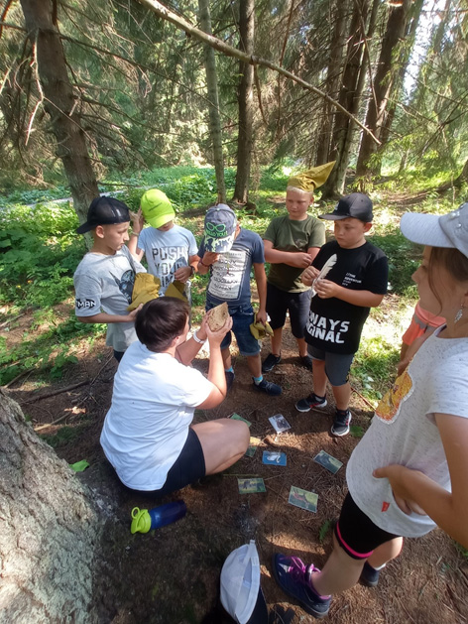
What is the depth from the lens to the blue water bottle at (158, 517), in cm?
171.2
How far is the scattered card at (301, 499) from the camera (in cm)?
219.7
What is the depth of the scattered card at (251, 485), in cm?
225.3
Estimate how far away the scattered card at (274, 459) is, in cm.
247.5
